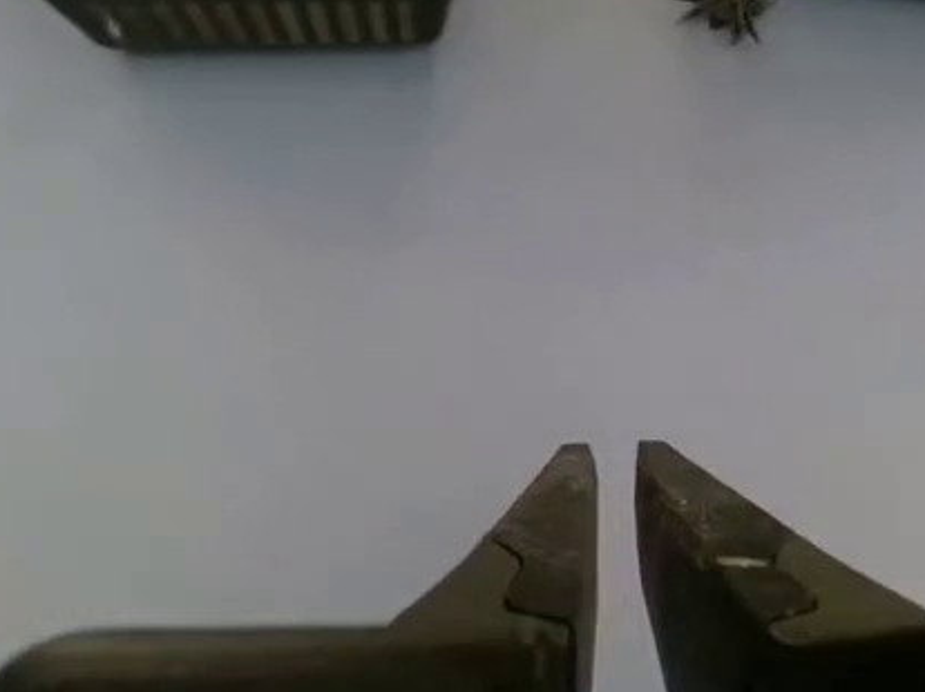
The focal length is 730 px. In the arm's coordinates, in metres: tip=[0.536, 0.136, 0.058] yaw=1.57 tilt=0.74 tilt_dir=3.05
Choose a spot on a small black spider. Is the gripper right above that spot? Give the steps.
Small black spider: pixel (725, 1)
Spot straight below the gripper: (569, 538)
Offset right in the image: about 0.047 m
Offset up in the image: about 0.154 m
Image right, in the arm's axes = (cos(yaw), sin(yaw)) = (cos(1.57), sin(1.57)) = (0.001, 1.000)
Image up, in the arm's axes = (-sin(yaw), cos(yaw)) = (-1.000, 0.001)
Move = offset right * image right + offset up * image up = 0.047 * (0.001, 1.000) + 0.154 * (-1.000, 0.001) = (-0.154, 0.047) m
New position = tip + move = (0.536, 0.136) + (-0.154, 0.047) = (0.382, 0.183) m
Length of the move = sqrt((-0.154)^2 + 0.047^2) = 0.161 m
Lined up (within 0.02 m)? 0.161 >= 0.02, so no
